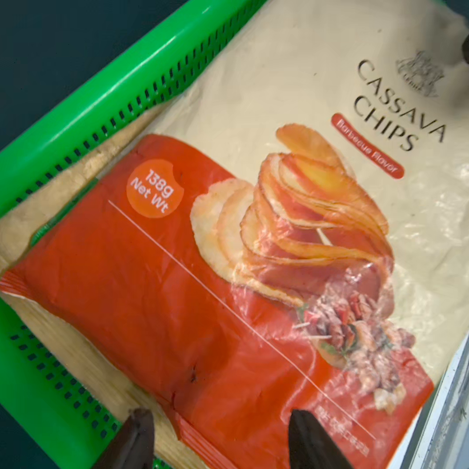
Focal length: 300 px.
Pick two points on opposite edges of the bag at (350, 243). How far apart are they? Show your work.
Actual size ≈ 20.0 cm
Endpoints: (181, 96), (461, 339)
Apparent size = √((461 - 181)² + (339 - 96)²) = 371 px
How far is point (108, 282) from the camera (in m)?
0.134
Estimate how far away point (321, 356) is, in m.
0.144
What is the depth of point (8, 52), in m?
0.261
